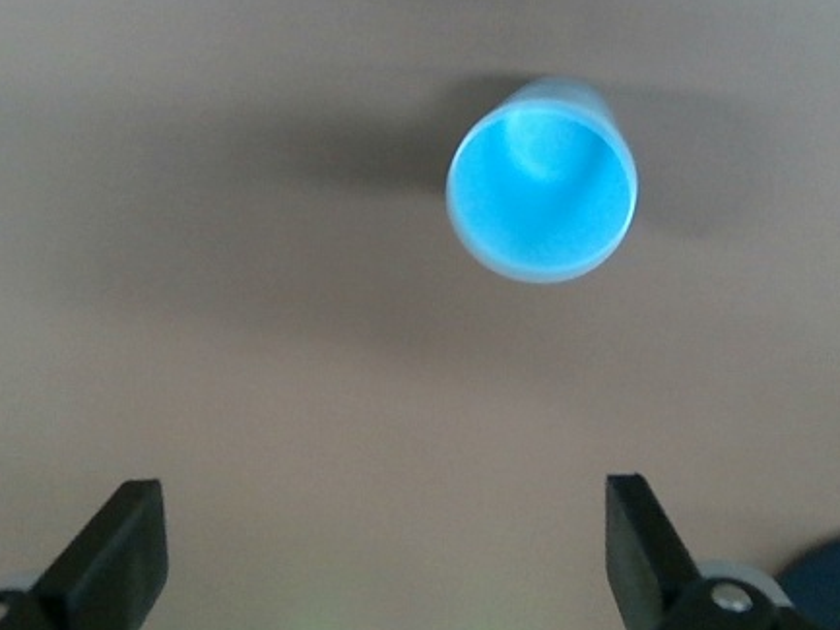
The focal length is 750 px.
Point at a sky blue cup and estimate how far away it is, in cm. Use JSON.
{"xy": [542, 185], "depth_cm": 39.0}
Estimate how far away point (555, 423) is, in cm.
45.1
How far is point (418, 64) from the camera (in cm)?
38.2
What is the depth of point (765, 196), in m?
0.370
